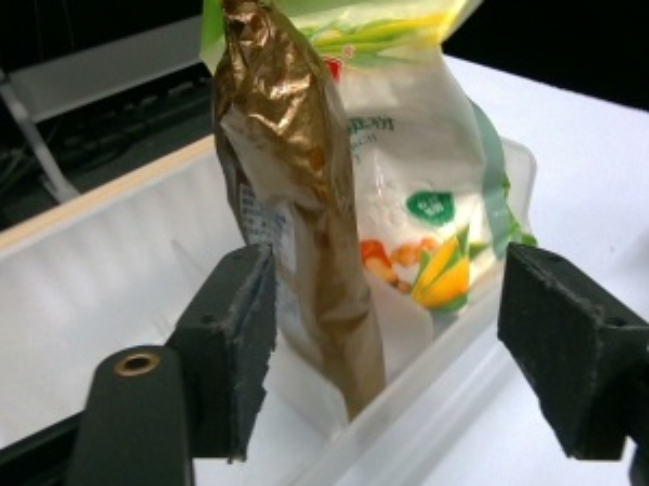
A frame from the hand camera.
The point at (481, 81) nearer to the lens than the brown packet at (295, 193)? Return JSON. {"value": false}
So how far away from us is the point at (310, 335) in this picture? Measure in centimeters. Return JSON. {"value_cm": 16.7}
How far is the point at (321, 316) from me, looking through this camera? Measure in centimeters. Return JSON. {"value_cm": 15.9}
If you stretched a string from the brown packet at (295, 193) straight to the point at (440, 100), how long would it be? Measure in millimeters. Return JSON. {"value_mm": 76}
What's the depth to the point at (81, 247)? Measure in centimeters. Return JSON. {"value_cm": 21.9}
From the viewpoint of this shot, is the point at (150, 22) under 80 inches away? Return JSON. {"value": true}
